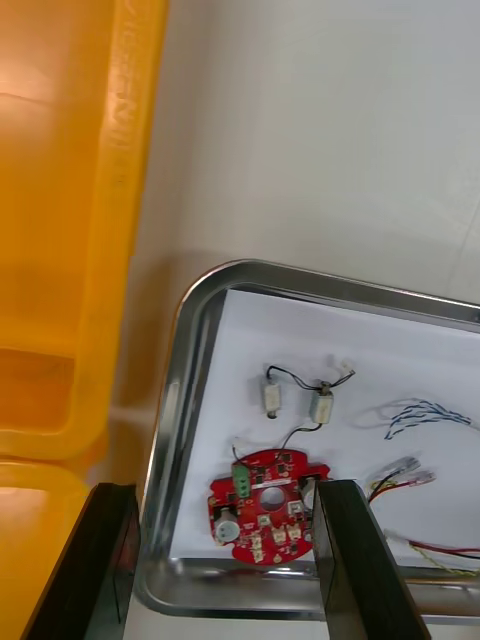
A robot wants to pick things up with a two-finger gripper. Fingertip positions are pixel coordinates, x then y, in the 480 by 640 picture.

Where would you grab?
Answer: [[246, 401], [293, 392]]

